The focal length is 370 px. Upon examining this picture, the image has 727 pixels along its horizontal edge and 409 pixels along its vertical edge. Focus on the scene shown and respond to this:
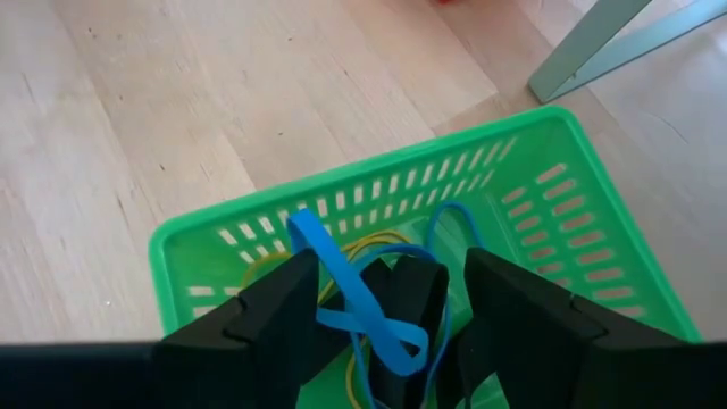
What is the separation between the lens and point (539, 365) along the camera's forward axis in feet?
0.23

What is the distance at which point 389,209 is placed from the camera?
0.528 ft

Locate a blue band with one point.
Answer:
(340, 283)

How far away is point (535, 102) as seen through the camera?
0.21m

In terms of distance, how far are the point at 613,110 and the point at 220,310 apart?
23.2 cm

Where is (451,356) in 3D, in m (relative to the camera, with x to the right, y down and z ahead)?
(0.036, 0.062, 0.149)

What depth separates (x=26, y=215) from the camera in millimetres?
169

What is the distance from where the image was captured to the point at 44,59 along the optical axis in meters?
0.19

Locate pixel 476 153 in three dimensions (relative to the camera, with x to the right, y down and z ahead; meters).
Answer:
(0.045, -0.019, 0.145)

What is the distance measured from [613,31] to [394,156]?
4.33 inches

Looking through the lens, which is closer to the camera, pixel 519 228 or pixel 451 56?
pixel 519 228

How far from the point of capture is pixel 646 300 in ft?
0.41

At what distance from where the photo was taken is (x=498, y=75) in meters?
0.21

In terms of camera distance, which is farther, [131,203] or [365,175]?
[131,203]

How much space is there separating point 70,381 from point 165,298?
8.2cm

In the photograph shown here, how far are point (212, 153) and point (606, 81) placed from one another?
0.22 m

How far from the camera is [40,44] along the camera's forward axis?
0.642ft

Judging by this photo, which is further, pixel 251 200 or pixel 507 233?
pixel 507 233

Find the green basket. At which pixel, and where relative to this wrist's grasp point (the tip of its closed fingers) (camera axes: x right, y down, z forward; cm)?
[227, 245], offset (-6.0, -0.2, 2.7)
